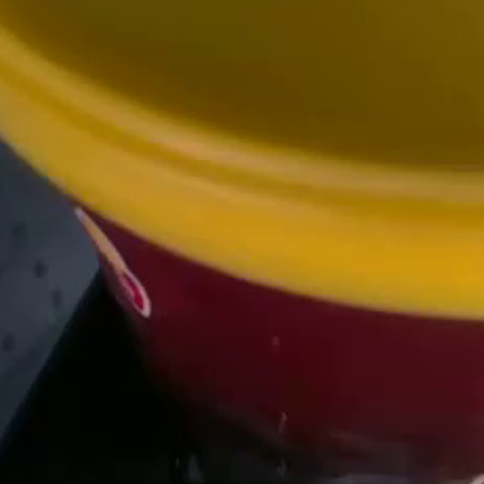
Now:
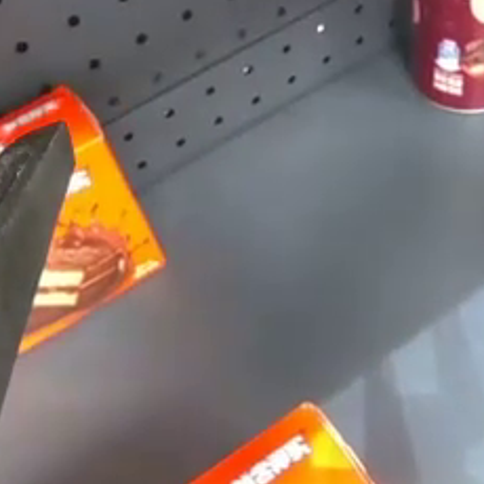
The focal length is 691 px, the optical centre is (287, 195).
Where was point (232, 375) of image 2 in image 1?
out of view
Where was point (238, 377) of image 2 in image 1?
out of view
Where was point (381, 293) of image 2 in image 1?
out of view
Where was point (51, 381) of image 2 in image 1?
out of view
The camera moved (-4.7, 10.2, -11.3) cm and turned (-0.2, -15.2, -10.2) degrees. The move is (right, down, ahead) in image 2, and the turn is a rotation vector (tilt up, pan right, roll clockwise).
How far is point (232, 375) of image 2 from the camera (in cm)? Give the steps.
Match in image 1: out of view, so can't triangulate
Depth by eye ≈ 29.8 cm
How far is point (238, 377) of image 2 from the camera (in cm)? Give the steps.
Match in image 1: out of view, so can't triangulate
Depth by eye ≈ 29.7 cm
